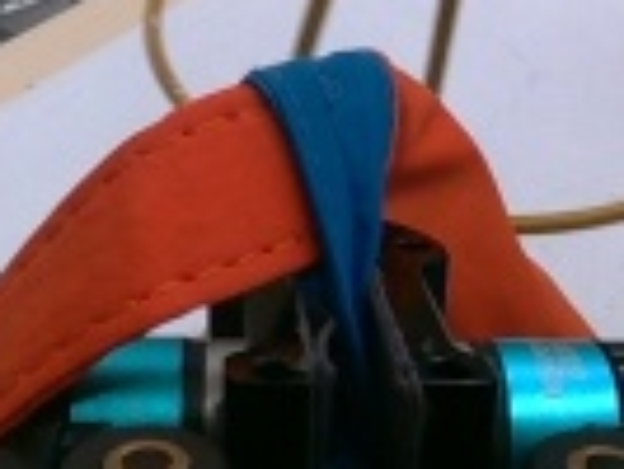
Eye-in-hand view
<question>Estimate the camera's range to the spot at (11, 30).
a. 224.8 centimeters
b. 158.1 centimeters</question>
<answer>b</answer>
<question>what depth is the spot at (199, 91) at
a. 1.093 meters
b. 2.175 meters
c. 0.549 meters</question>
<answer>c</answer>
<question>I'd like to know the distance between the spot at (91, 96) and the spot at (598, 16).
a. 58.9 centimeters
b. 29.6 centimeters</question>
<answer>b</answer>
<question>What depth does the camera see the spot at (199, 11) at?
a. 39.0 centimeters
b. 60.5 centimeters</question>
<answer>b</answer>
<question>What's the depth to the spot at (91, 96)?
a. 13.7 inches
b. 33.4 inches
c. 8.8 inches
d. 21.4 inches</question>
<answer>d</answer>
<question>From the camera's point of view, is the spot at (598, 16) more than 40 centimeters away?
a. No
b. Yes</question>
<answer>b</answer>
